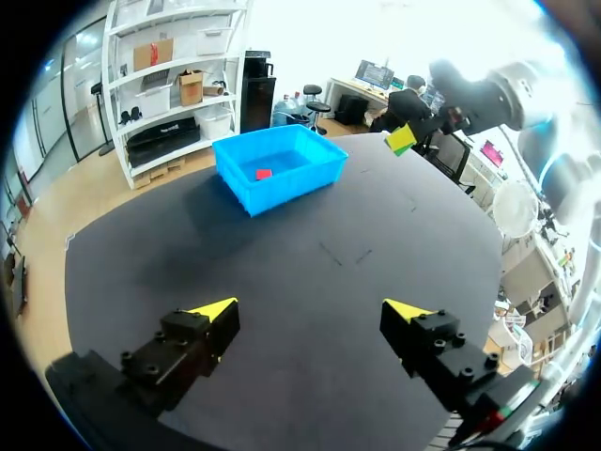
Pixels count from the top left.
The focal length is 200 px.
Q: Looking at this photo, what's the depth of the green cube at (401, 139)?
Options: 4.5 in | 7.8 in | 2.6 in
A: 7.8 in
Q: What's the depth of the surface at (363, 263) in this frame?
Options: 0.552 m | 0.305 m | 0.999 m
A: 0.305 m
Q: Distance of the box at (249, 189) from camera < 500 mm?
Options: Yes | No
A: Yes
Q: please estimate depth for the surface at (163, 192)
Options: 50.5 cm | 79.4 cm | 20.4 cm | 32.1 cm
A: 32.1 cm
